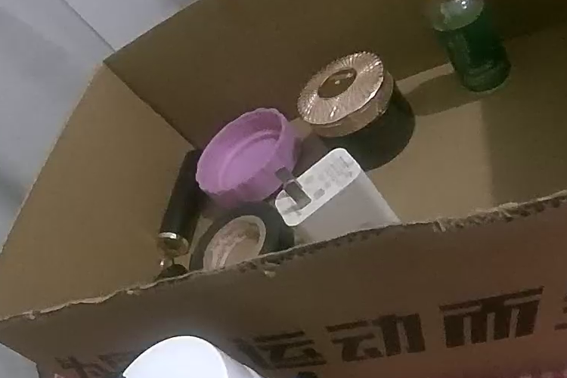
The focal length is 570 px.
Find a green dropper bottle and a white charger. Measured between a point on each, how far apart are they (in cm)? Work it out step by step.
Green dropper bottle: at (460, 17), depth: about 24.4 cm
White charger: at (333, 202), depth: about 24.4 cm
Offset in the image plane: about 11.7 cm
Depth offset = 24.4 - 24.4 = 0.0 cm
Distance = sqrt(offset in the image plane^2 + depth offset^2) = sqrt(11.7^2 + 0.0^2) = 11.7 cm
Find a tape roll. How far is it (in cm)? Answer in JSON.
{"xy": [245, 232], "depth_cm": 33.4}
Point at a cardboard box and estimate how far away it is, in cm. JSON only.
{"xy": [552, 202], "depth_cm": 11.0}
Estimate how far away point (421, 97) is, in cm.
30.8
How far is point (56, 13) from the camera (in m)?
1.333
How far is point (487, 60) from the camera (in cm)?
25.8
